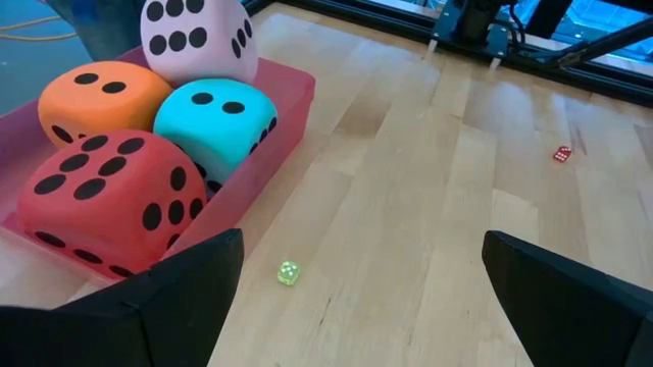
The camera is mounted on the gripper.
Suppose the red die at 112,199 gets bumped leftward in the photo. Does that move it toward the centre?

No.

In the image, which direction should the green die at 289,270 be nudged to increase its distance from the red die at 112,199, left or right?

Right.

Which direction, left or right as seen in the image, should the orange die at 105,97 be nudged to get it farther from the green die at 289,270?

Left.

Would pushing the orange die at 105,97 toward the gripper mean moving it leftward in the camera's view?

No.

